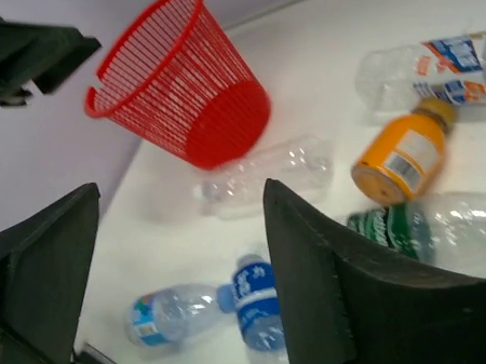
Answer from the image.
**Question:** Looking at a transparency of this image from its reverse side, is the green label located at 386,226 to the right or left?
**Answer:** left

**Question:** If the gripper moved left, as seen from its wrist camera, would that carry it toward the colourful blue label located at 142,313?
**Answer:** yes

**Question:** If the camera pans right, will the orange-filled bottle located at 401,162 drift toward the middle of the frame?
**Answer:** yes

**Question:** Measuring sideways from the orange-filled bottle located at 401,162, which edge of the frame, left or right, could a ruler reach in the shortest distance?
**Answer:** right

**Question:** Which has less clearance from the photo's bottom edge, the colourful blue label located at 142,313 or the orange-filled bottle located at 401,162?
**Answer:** the colourful blue label

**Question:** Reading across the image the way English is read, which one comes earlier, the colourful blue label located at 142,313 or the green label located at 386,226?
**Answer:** the colourful blue label

